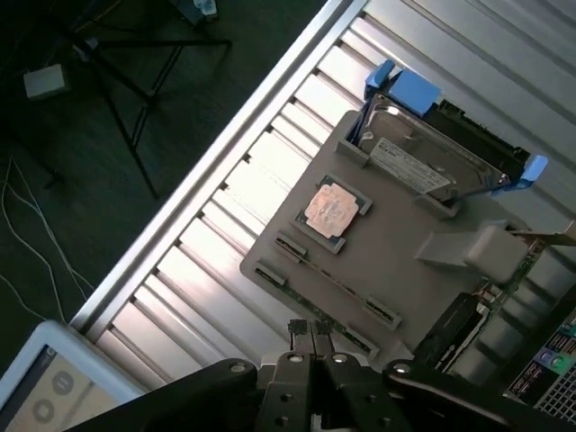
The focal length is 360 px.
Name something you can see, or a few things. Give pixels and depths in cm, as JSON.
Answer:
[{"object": "ram", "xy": [336, 282], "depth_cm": 34.1}, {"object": "tray", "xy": [404, 243], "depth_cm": 35.6}]

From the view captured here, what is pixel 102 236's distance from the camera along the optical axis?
1.286 metres

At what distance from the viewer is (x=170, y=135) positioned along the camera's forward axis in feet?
4.159

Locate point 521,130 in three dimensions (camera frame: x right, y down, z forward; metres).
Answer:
(0.241, -0.093, 0.360)

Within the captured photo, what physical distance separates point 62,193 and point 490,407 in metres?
1.533

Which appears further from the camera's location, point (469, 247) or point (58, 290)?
point (58, 290)

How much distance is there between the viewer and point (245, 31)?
4.145 ft

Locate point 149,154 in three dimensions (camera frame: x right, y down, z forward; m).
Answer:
(-0.494, -0.238, 1.274)

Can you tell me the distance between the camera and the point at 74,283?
1298mm

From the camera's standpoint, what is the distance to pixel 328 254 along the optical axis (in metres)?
0.361

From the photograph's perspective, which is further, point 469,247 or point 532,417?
point 469,247

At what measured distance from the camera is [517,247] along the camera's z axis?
21.8 cm

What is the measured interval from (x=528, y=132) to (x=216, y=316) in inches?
14.82

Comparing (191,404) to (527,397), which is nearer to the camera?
(191,404)

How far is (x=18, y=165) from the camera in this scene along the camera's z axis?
1354mm

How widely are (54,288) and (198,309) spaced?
3.995ft

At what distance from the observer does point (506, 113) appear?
362mm

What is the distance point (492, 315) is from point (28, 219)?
1571 millimetres
